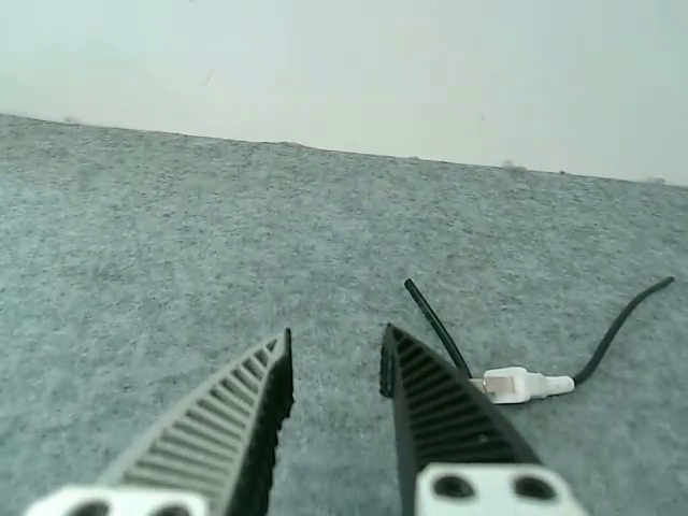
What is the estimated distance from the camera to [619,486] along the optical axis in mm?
194

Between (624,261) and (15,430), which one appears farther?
(624,261)

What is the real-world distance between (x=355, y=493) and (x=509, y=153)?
316 mm

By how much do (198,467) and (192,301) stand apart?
0.193 metres

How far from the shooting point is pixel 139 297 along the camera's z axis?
0.262 metres

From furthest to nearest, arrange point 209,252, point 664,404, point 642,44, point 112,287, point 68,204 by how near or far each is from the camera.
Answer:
point 642,44 → point 68,204 → point 209,252 → point 112,287 → point 664,404

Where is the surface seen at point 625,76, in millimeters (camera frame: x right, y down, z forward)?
(214, -138, 368)

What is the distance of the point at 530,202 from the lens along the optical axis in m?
0.369

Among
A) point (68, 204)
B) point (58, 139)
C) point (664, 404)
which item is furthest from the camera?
point (58, 139)

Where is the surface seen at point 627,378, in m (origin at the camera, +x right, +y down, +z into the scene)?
(0.140, 0.059, 0.238)

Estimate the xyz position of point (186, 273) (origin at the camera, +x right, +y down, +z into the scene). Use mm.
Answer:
(-90, 8, 280)

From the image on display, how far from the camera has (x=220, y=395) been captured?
0.098 m

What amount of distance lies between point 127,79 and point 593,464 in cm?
43.0

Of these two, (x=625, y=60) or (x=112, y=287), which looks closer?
(x=112, y=287)

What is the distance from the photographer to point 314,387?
0.730 feet

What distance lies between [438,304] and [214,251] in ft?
0.455

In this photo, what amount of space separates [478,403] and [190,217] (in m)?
0.271

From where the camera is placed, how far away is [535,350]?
0.817 feet

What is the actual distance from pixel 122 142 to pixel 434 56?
26.7 cm

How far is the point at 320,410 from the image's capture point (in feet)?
0.700

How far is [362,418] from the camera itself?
21.1 centimetres

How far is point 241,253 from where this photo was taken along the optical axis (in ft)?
0.979

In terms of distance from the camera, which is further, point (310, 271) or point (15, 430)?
point (310, 271)
